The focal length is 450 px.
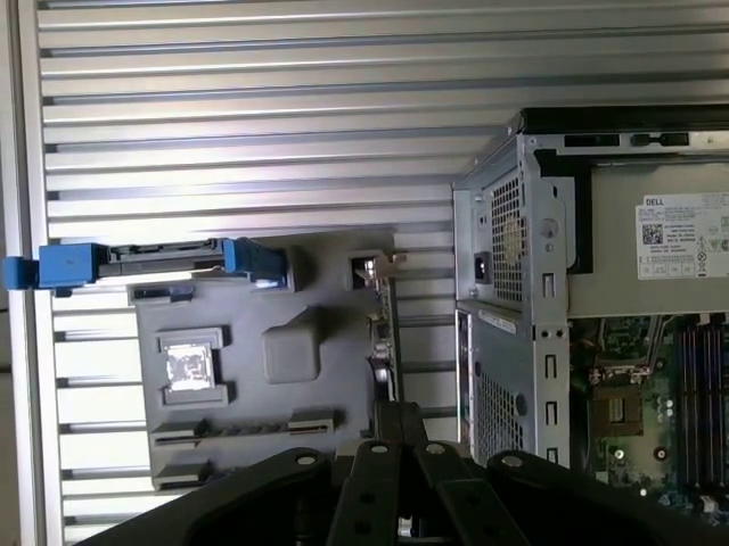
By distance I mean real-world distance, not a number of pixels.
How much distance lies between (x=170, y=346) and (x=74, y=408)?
0.11m

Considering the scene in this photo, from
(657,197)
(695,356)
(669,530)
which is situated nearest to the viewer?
(669,530)

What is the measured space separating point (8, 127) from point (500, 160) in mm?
397

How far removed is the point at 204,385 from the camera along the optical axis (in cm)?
36.1

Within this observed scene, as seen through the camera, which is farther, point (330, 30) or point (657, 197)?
point (330, 30)

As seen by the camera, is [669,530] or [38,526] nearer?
[669,530]

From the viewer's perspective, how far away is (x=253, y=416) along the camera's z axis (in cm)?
37.2

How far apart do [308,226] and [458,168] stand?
0.441 feet

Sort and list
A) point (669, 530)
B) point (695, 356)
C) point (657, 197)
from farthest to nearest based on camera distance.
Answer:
point (695, 356)
point (657, 197)
point (669, 530)

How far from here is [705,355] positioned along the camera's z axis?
36.4cm

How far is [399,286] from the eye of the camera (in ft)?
1.24

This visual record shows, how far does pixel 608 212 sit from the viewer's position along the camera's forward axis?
22.3cm

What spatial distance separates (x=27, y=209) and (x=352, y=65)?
302 mm

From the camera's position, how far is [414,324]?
379 mm

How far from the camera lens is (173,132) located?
1.230 feet

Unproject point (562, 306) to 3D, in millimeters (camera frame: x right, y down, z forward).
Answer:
(92, 13, 209)

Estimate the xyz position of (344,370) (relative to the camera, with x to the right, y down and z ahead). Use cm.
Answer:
(-1.7, 7.6, 37.1)

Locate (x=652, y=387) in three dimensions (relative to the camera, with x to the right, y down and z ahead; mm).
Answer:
(238, 91, 371)

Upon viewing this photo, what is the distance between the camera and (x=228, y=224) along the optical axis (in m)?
0.38

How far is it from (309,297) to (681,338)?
0.31 metres

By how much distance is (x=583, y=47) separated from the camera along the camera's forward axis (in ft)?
1.22

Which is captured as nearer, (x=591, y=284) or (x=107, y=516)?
(x=591, y=284)

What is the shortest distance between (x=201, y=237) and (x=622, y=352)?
36.3 cm
